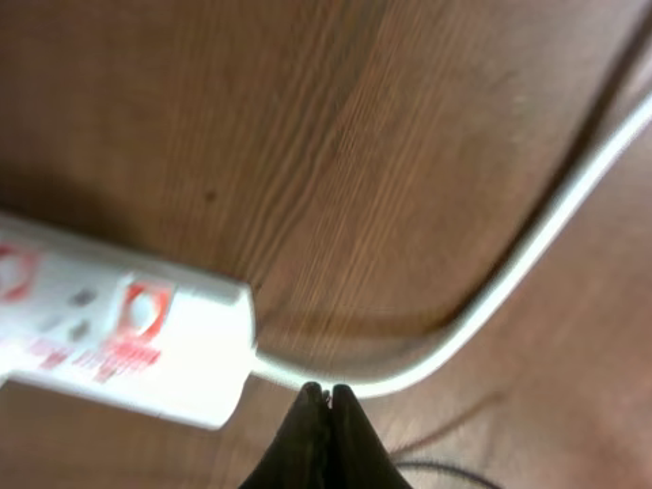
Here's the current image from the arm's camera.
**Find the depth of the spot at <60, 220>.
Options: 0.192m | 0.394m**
0.192m

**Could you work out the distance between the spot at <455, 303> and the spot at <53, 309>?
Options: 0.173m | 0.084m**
0.173m

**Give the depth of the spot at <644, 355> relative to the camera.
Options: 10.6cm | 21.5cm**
21.5cm

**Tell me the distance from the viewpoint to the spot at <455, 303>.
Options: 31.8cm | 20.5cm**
20.5cm

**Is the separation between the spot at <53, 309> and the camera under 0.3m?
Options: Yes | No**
Yes

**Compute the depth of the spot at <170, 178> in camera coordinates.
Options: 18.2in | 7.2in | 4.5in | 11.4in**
7.2in

